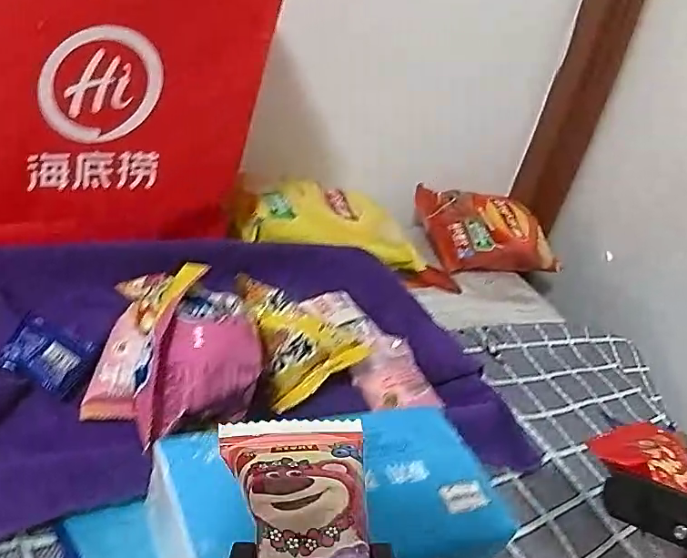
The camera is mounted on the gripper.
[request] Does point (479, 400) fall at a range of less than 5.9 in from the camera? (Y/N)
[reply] N.
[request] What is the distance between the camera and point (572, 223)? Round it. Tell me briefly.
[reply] Approximately 29 in.
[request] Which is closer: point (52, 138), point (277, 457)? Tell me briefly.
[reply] Point (277, 457), it seems.
